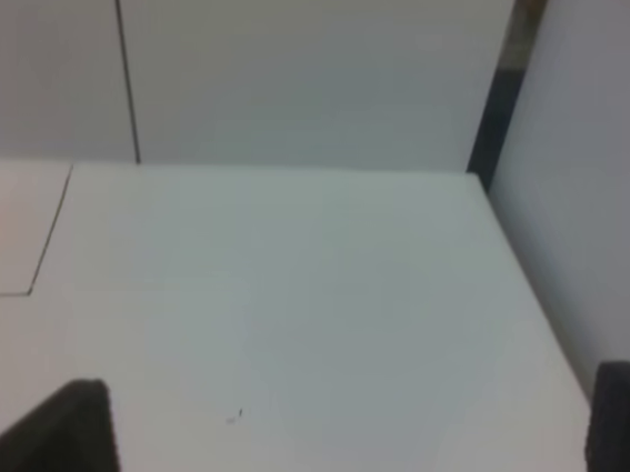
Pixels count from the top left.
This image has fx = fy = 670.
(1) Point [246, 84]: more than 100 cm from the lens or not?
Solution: No
